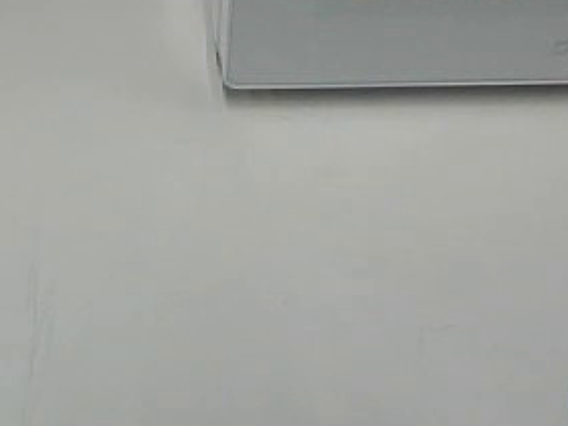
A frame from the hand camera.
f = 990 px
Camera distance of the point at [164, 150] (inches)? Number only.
20.4
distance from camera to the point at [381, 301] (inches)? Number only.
18.2
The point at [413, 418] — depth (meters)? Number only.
0.423
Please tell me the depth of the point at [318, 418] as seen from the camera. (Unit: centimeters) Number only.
41.9
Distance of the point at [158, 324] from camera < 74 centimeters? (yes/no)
Yes
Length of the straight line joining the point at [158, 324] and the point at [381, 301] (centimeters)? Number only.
10.2
